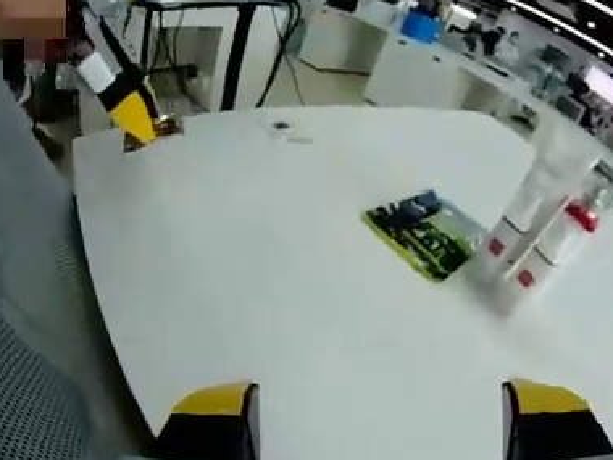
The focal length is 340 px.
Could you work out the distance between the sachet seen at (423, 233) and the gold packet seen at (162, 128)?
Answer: Looks like 0.30 meters.
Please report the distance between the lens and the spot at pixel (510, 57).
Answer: The camera is 4.17 meters from the spot at pixel (510, 57).
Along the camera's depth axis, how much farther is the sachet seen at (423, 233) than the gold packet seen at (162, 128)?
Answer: by 0.10 meters
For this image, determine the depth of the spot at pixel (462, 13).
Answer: Roughly 4.29 meters from the viewpoint.
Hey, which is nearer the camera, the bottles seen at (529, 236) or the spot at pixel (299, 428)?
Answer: Should be the spot at pixel (299, 428).
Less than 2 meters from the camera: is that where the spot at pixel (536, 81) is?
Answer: no
